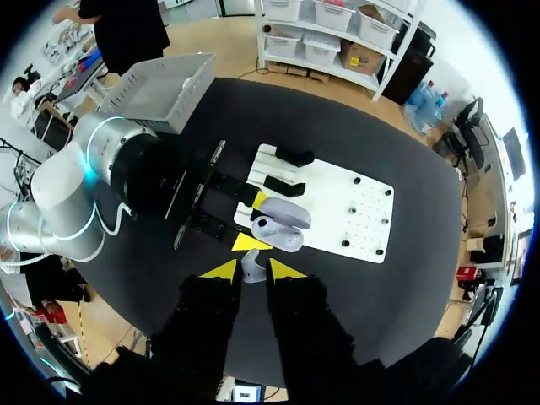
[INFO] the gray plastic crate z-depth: 40.7 centimetres.
